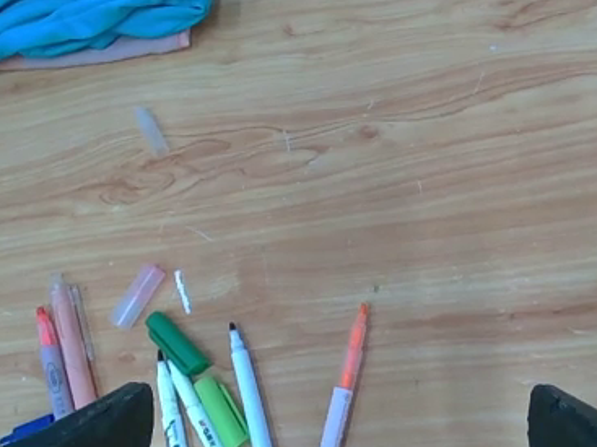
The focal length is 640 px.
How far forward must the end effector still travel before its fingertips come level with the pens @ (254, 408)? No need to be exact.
9 cm.

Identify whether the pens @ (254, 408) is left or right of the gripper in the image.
Left.

